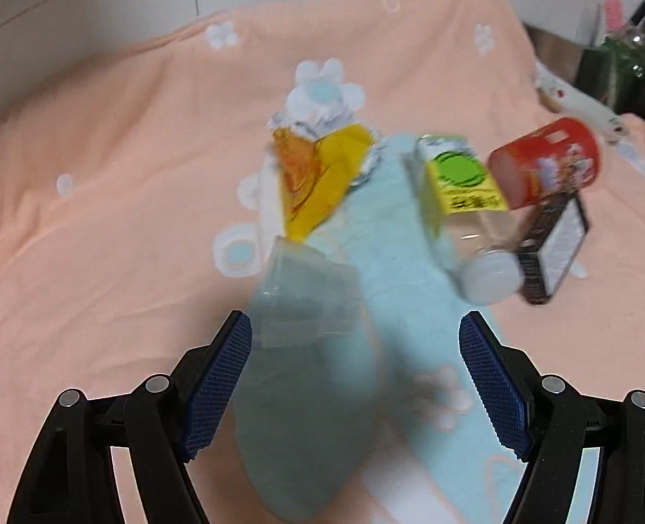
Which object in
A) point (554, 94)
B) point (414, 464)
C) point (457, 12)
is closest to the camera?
point (414, 464)

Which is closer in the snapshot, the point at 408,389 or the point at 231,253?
the point at 408,389

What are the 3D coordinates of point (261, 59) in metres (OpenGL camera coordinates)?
(-0.071, 0.214, -0.308)

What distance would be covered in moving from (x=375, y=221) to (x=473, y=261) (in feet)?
0.30

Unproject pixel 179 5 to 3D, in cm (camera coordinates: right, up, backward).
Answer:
(-15.8, 25.6, -24.9)

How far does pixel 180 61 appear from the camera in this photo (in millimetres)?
270

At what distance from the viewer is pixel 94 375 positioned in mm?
181

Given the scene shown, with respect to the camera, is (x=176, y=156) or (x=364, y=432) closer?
(x=364, y=432)

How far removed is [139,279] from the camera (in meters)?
0.23

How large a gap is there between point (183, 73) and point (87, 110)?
0.11 meters

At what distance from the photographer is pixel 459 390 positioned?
0.18 metres

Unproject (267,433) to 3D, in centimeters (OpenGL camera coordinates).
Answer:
(-3.2, -9.5, -16.8)

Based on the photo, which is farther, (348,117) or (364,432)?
(348,117)

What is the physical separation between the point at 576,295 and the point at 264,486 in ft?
0.84

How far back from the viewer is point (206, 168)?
1.025 ft

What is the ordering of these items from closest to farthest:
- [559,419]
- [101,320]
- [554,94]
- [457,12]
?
[559,419]
[101,320]
[457,12]
[554,94]

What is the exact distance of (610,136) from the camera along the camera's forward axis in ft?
1.17

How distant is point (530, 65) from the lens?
1.359 feet

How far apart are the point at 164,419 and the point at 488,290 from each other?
19.6 cm

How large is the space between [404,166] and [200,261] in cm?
20.9

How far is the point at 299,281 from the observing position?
23.4 cm

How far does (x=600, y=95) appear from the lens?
17.66 inches

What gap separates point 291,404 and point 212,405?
0.340 feet
